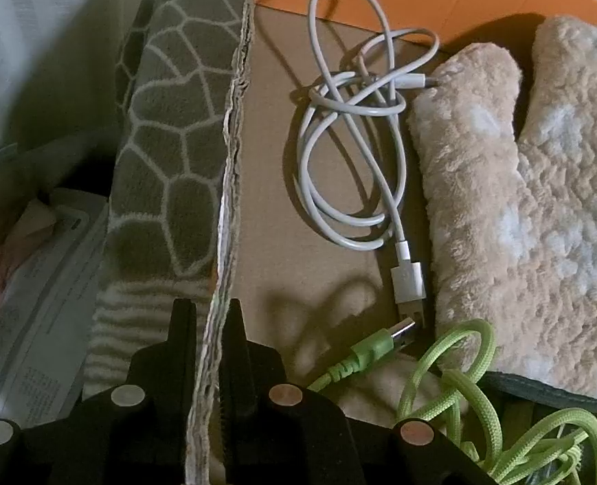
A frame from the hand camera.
### The spot at (506, 342) vs the spot at (151, 453): how much deeper into the scene is the first? A rough figure will do.
3 in

### The spot at (29, 172) vs the spot at (453, 224): how much deeper into the scene is the first? A rough figure will do.
8 in

### The spot at (133, 11) vs the spot at (333, 273): how much deeper into the scene is the first? A rough figure will do.
4 in

### Estimate how far from the lens the spot at (115, 263) is. A rough figure will do.
6 in

### What is the Euclidean distance between the spot at (151, 453) and the spot at (506, 342)? A rough figure will do.
6 in

### How far from the spot at (133, 11) is the spot at (453, 224)? A rough figure will do.
11 in

### Give the 3D distance separating the spot at (333, 273) and the spot at (29, 172). A rough figure will do.
14 in

